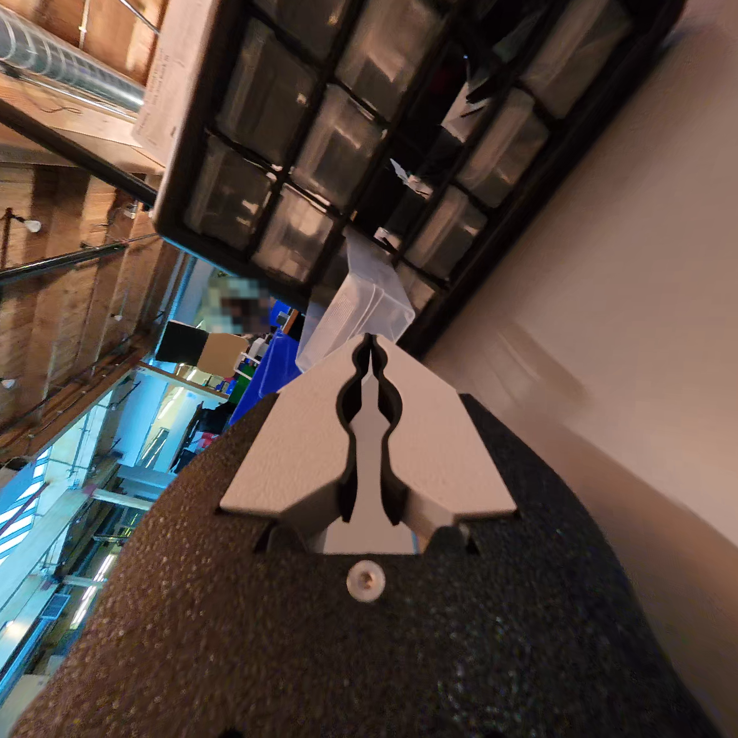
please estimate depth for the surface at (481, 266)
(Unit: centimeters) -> Roughly 23.0 cm
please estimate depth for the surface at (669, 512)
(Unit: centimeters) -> Roughly 9.4 cm
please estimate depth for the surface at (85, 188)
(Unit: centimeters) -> Roughly 354.9 cm
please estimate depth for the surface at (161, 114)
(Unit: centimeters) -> Roughly 54.5 cm
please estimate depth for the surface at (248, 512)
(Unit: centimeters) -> Roughly 6.4 cm
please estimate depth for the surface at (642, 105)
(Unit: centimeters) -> Roughly 17.5 cm
